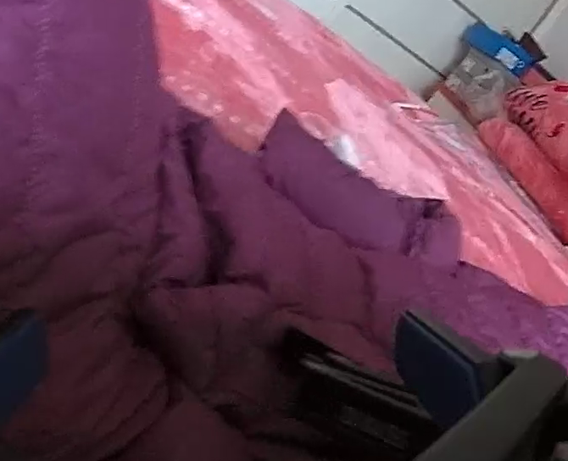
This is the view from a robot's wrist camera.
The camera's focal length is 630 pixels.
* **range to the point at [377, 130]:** 0.828m
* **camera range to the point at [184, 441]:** 0.189m
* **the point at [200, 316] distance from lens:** 0.198m
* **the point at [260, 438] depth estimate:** 0.217m
